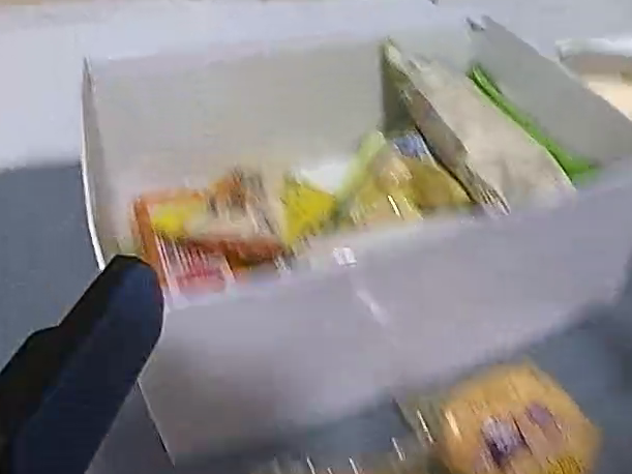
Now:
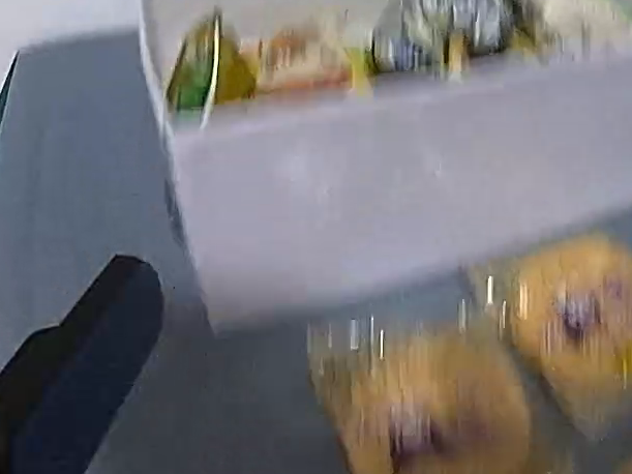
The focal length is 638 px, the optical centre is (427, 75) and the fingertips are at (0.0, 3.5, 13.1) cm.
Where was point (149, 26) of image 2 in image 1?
[93, 184]
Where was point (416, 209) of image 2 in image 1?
[354, 352]
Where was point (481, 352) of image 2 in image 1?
out of view
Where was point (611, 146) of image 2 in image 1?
[536, 281]
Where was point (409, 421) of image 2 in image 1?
out of view
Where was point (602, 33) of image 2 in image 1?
[523, 176]
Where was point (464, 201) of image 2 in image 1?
[399, 341]
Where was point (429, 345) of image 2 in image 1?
out of view
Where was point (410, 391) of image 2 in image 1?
out of view
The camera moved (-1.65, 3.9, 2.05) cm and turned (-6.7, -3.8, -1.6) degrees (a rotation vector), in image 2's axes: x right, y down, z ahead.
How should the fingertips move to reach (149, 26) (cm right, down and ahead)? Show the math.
In image 1: (93, 184)
Lens distortion: too large to triangulate
Estimated depth: about 25.1 cm
Right of the camera: about -11.8 cm
Down from the camera: about -2.1 cm
From the fingertips = (right, down, depth) - fingertips = (-11.8, -2.1, 25.1) - (0.0, 3.5, 13.1) = (-11.8, -5.6, 12.0) cm
Between the fingers? no
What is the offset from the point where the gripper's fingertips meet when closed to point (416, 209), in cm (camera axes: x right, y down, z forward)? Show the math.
In image 1: (354, 352)
Lens distortion: too large to triangulate
Estimated depth: about 25.7 cm
Right of the camera = (x - centre x) * depth / focal length = (416 - 427) * 25.7 / 638 = -0.4 cm
Down from the camera = (y - centre y) * depth / focal length = (209 - 75) * 25.7 / 638 = 5.4 cm
From the fingertips = (right, down, depth) - fingertips = (-0.4, 5.4, 25.7) - (0.0, 3.5, 13.1) = (-0.4, 1.9, 12.6) cm
Between the fingers? no
